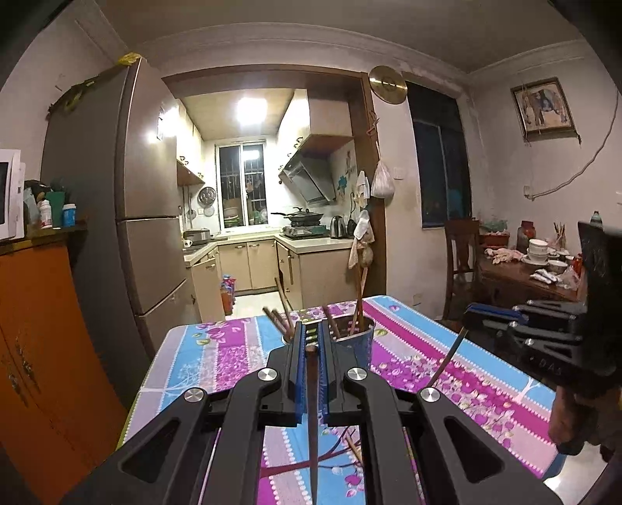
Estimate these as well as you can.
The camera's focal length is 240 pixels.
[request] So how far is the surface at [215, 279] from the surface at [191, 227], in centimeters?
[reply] 165.9 cm
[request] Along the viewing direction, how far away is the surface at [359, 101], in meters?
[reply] 1.486 m
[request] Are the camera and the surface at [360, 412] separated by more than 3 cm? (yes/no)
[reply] yes
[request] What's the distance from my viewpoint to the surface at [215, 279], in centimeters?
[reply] 196.4 cm
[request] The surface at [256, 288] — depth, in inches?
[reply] 127.4 in
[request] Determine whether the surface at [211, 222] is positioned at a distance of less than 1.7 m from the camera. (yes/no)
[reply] no
